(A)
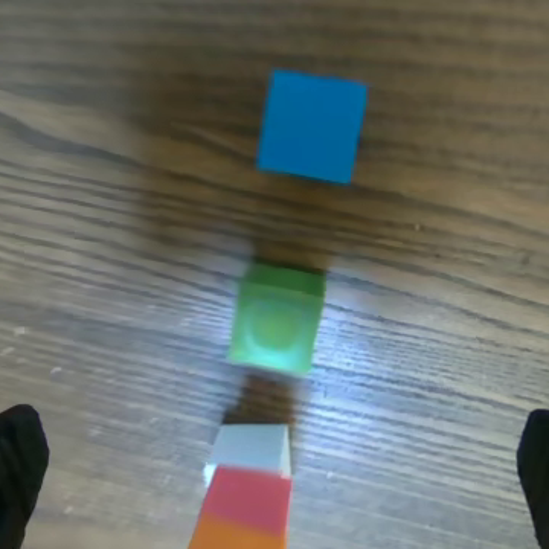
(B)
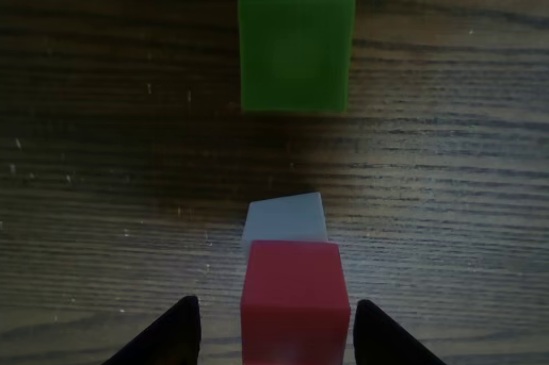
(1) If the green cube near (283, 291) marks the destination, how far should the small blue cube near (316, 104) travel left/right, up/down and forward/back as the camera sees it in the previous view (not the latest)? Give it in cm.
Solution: left by 0.9 cm, down by 5.0 cm, forward by 1.4 cm
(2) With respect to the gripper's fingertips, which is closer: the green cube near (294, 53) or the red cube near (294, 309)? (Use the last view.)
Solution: the red cube
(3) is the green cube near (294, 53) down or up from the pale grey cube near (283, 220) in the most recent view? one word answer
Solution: up
